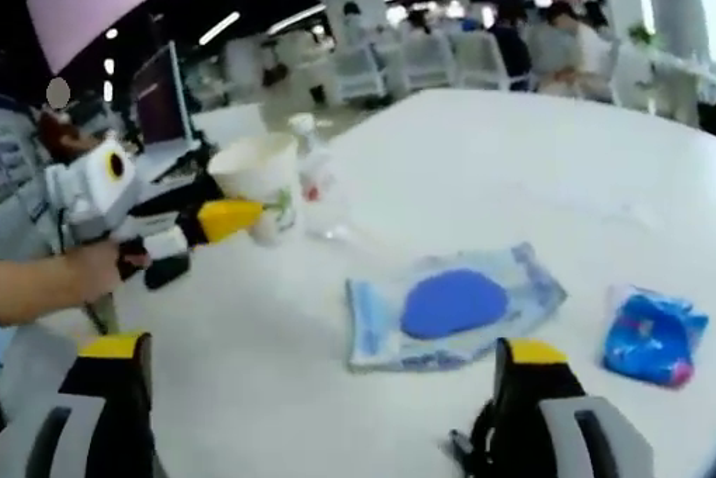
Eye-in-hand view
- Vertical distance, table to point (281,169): 17.7 cm
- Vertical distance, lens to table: 25.4 cm
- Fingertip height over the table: 14.3 cm
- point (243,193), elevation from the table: 17.1 cm
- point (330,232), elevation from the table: 0.0 cm
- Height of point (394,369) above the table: 0.0 cm
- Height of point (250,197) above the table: 16.7 cm
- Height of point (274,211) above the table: 14.8 cm
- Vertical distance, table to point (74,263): 17.7 cm
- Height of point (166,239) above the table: 16.9 cm
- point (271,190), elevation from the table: 16.6 cm
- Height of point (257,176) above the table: 18.1 cm
